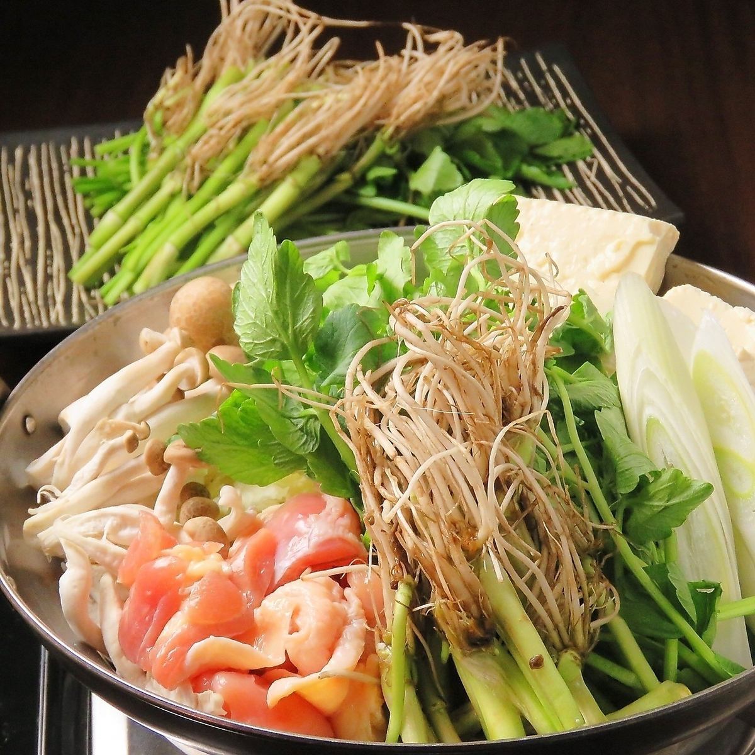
From the lens, the white leek located at (677,442) is about 367 millimeters away.
The green leafy vegetable located at (274,299) sits 363 millimeters from the camera.
The white leek located at (677,442) and the white dried root located at (471,452) sit about 75 millimeters from each other.
The raw chicken slice located at (257,709) appears at a camera distance of 339 millimeters.
Of the shimeji mushroom located at (108,404) and the white dried root located at (471,452), the lower depth value goes to the white dried root.
Of the two, the surface at (665,448) and the white tofu block located at (593,245), the one nearest the camera is the surface at (665,448).
The distance of the shimeji mushroom located at (108,404) from the raw chicken slice located at (257,709) is about 139 millimeters.
The distance of the surface at (665,448) from the green leafy vegetable located at (274,299) is about 121 millimeters.
